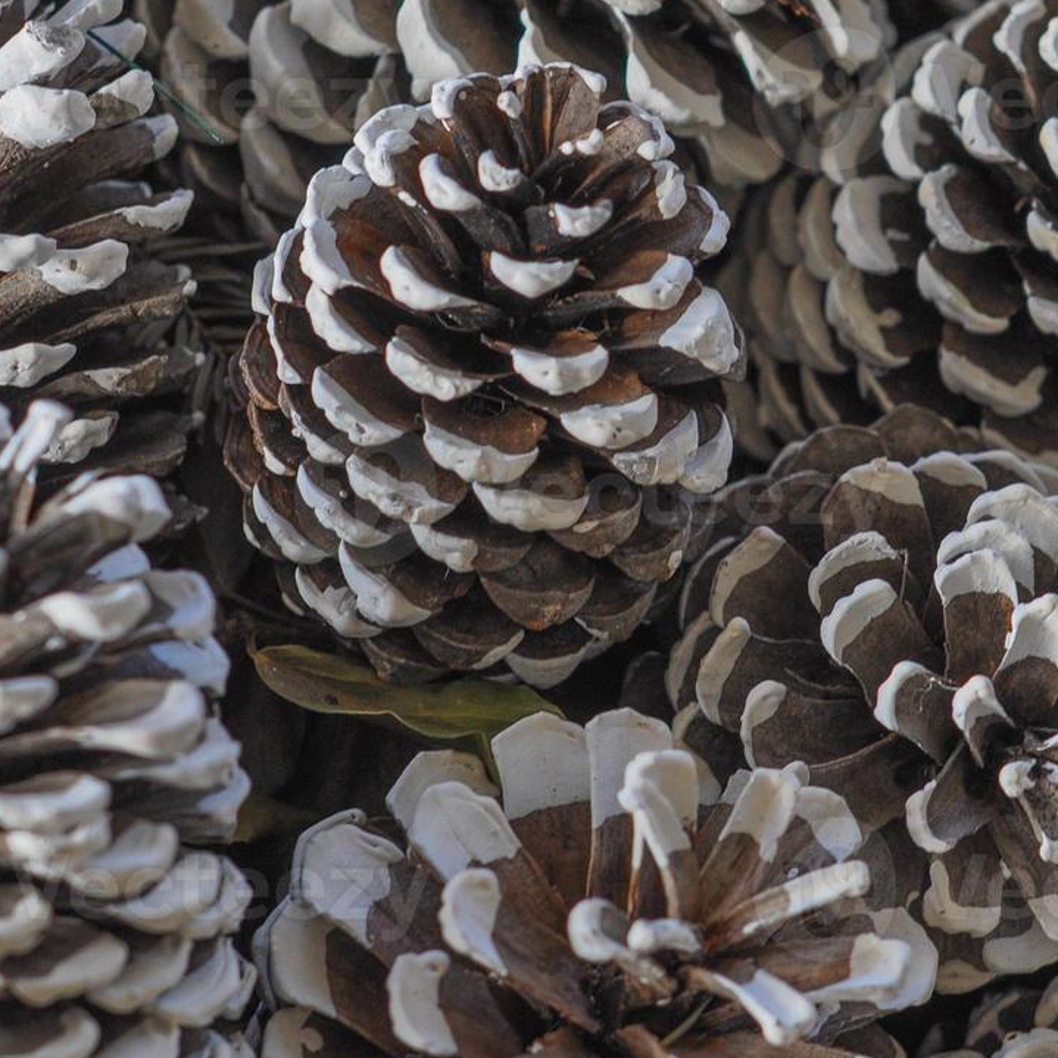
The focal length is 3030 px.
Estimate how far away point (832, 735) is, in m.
0.298
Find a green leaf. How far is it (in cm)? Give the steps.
Location: (396, 701)
Opposite edges: (255, 668), (561, 715)
Apparent span = √((561 − 255)² + (715 − 668)²) = 310 px
Actual span ≈ 3.1 cm
Depth = focal length × actual span / apparent span = 3030 × 3.1 / 310 = 30.3 cm
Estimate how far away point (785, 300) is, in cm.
33.4
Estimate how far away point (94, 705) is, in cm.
25.6
